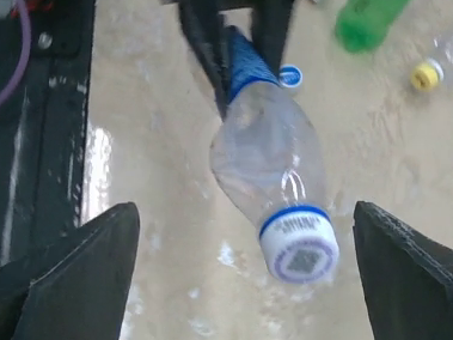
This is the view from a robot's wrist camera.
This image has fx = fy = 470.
**Which edge should a side-to-side scan start from, right or left, if the bottle at (x=268, y=168) is meant to come ahead of the yellow cap at (x=424, y=78)?**
left

**If only the right half of the picture were kept, would the yellow cap at (x=424, y=78) be cropped out?**
no

**If the lens is focused on the bottle at (x=268, y=168), should I tell the photographer to turn the focus nearer or farther to sharpen the yellow cap at (x=424, y=78)?**
farther

**With only the camera's flash as light, would the yellow cap at (x=424, y=78) receive more flash light than the white cap at (x=297, y=238)?**
no

**Which side, right or left, should the arm veer to deliberately nudge the white cap at (x=297, y=238)?**
right

